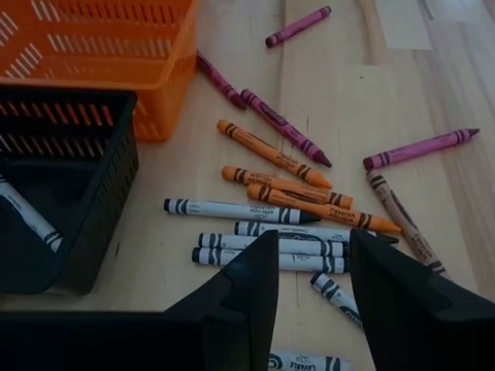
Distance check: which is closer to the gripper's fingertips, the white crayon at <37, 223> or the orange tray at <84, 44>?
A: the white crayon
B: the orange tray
A
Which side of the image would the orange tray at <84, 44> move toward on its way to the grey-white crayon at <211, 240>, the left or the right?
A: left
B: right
B
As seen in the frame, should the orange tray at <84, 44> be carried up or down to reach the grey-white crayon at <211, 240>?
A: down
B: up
A
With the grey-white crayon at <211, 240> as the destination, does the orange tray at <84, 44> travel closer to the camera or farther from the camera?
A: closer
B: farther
A
